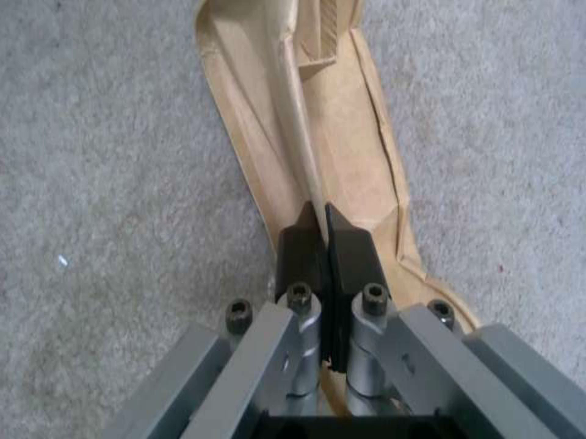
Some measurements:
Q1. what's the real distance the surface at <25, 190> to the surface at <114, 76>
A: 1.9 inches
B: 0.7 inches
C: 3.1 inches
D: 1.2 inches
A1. A

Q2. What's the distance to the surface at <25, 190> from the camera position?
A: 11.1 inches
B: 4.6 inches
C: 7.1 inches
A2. B

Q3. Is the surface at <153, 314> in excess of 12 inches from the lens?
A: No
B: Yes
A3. A

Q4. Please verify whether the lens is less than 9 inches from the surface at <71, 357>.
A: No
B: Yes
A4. B

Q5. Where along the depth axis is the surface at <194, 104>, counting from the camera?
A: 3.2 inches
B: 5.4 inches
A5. B

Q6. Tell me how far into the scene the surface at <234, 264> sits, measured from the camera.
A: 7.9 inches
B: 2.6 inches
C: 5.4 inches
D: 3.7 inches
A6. C

